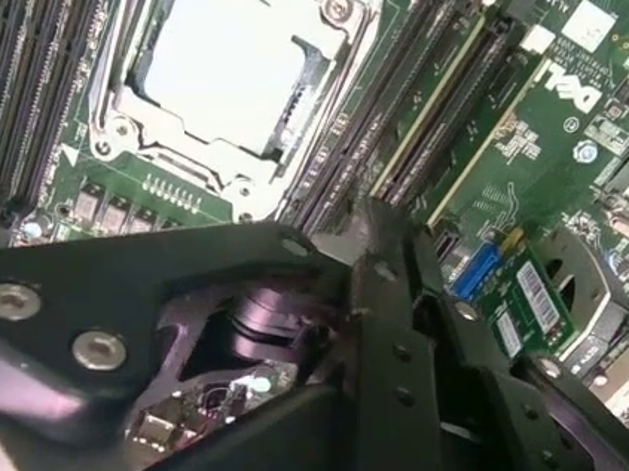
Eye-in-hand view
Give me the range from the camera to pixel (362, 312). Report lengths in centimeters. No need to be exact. 11 centimeters
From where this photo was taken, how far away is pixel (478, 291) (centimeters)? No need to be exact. 21 centimeters
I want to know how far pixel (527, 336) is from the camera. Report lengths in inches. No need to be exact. 7 inches
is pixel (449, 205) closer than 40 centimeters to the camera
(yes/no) yes
